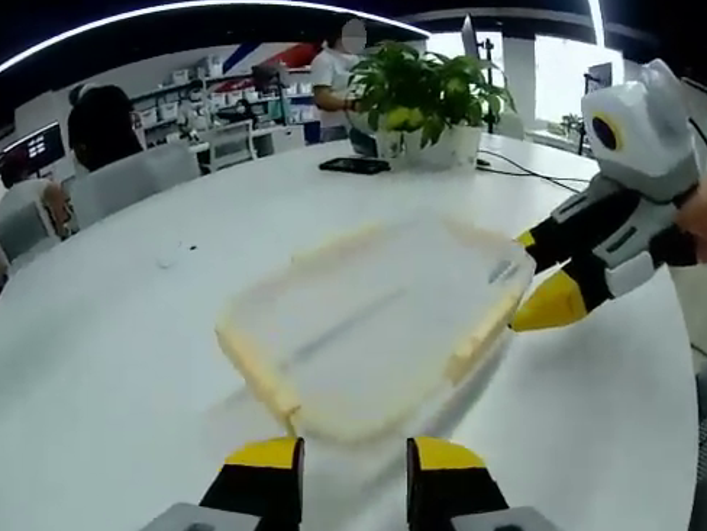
Estimate the real-world distance between the potted plant seen at (426, 90) and point (604, 433).
Answer:
67.3cm
How much distance lies between point (238, 209) and the black phone seen at (354, 164), point to point?
Answer:
31.3cm
For the log: distance between point (381, 68) and point (154, 74)?
Answer:
548.2cm
Which one is farther, camera-wise: the potted plant seen at (426, 90) or the black phone seen at (354, 164)?
Answer:
the black phone
How much distance separates the camera from point (154, 74)?
Answer:
367.6cm
